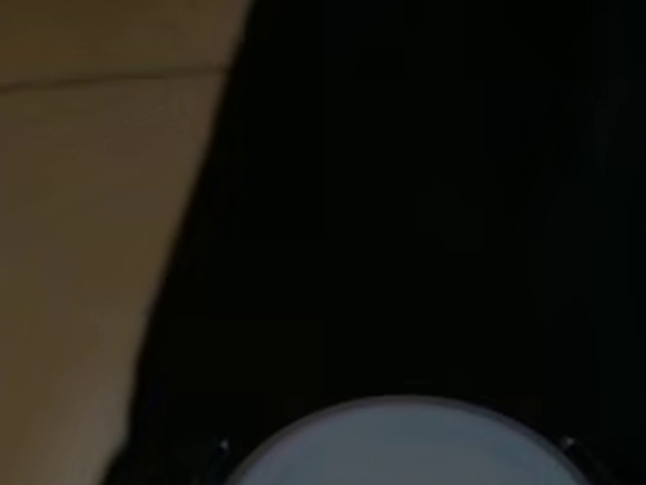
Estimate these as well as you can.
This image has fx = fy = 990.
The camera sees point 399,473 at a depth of 0.08m.
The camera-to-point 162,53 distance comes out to 0.77m.
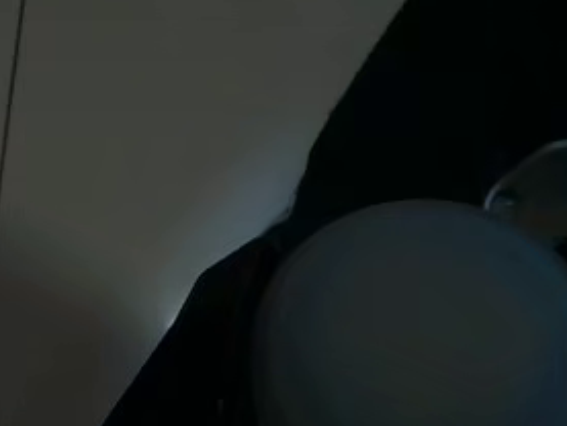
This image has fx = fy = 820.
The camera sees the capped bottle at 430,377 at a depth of 0.08m.
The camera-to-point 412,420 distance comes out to 0.08m.
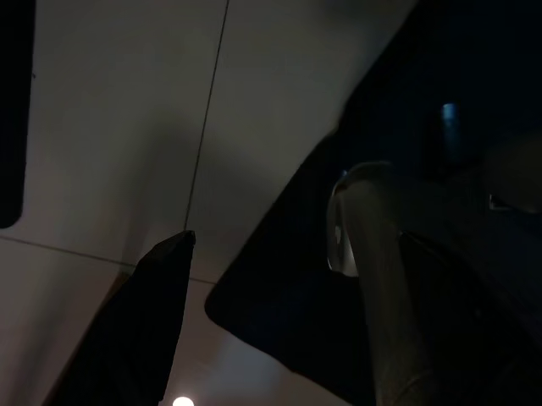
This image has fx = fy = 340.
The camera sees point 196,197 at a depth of 0.67m.
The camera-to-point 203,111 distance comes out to 0.63m.
